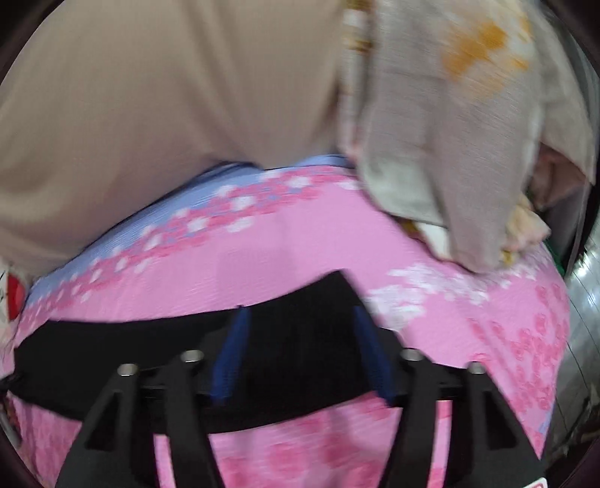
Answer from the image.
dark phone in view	No.
farther from lens, pixel (256, 107) or pixel (206, 187)	Pixel (206, 187).
bed position in the image	(281, 248)
